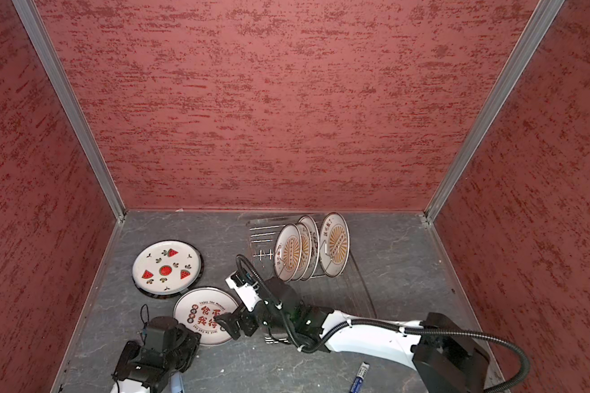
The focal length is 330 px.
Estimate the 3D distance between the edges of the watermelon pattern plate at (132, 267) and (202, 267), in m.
0.221
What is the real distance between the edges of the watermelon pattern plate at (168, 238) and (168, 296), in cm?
21.6
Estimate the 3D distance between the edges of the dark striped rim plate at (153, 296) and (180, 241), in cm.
21.5
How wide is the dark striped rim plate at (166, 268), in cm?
23.1
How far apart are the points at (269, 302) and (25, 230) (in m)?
0.609
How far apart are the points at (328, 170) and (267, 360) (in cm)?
66.3
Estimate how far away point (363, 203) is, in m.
1.263
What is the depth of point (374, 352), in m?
0.550
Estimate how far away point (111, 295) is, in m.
1.024
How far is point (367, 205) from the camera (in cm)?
126.5
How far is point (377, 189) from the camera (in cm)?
120.5
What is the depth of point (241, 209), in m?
1.287
